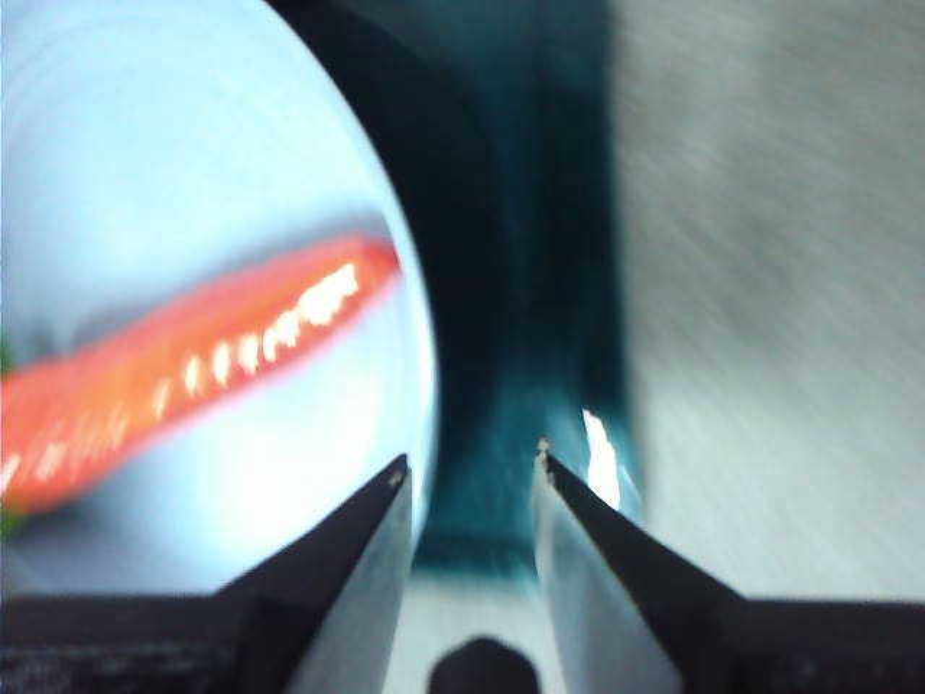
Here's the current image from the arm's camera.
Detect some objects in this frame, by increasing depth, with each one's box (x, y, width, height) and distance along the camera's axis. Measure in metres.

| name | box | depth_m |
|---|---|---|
| red chili pepper | [0, 236, 399, 277] | 0.167 |
| white plate | [3, 0, 432, 591] | 0.172 |

